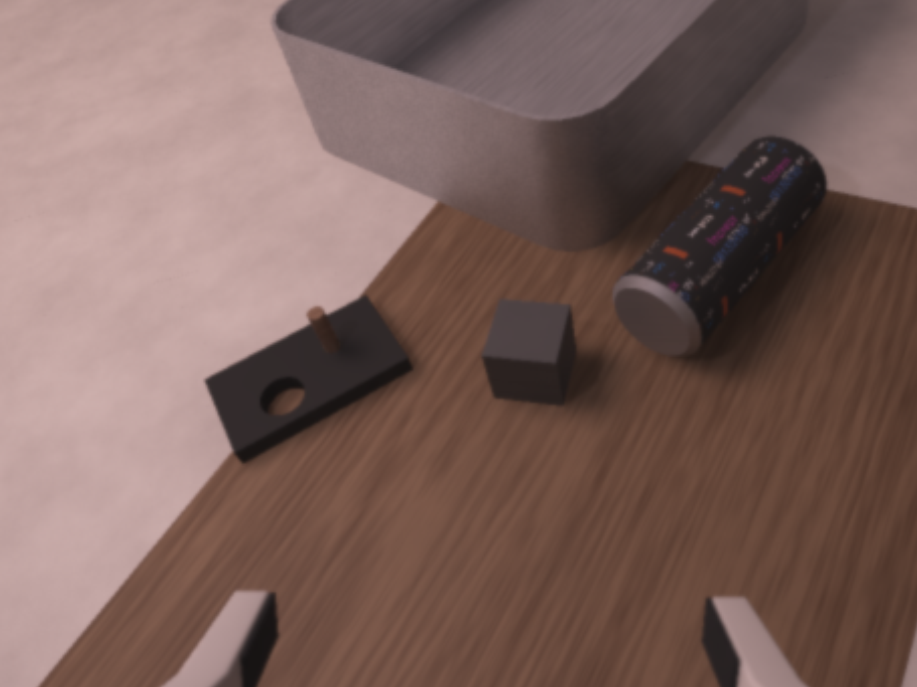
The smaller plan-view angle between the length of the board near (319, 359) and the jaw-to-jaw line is 30°.
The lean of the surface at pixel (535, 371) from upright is 1°.
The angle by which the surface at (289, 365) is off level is 0°.
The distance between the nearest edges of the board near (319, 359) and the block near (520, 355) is 50 millimeters.
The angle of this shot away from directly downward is 40°.
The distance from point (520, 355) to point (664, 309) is 73 millimeters.
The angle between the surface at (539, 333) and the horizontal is 0°.
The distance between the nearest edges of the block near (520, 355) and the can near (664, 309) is 23 millimeters.
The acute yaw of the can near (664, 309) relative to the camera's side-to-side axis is 47°.
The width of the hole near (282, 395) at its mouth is 25 millimeters.
